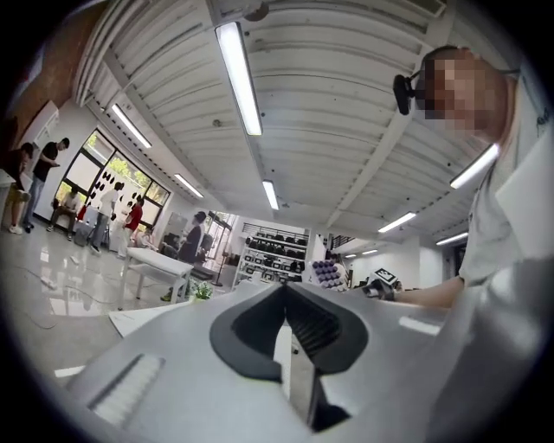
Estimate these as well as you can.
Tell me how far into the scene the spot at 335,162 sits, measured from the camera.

200.0 cm.

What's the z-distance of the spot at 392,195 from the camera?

223.9 cm.

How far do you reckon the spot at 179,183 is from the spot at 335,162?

514.8 cm.

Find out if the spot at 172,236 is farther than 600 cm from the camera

No.

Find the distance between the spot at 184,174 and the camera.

345.4 cm.

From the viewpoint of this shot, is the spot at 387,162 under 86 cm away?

No.

